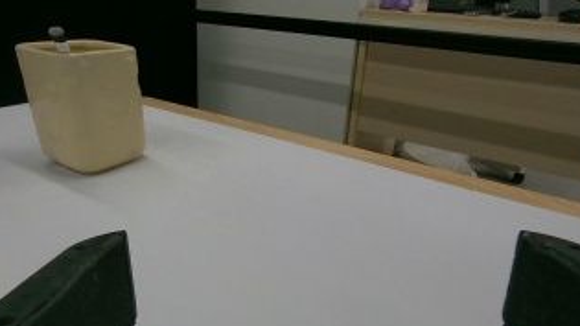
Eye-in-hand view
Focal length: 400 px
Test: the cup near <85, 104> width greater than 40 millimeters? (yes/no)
yes
